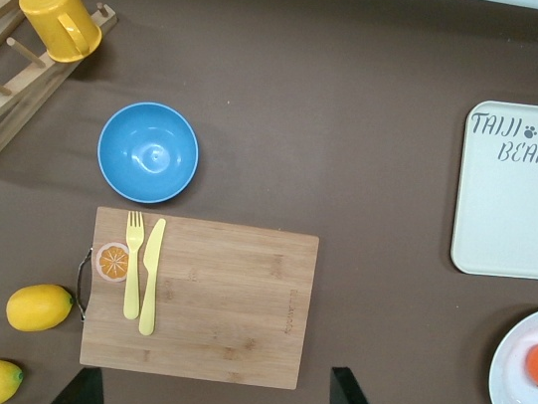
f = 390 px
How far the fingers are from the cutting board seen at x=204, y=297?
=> 16.3 in
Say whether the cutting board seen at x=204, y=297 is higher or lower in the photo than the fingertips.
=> higher
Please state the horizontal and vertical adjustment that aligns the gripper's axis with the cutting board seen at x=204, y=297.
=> left by 1.8 in, down by 2.9 in
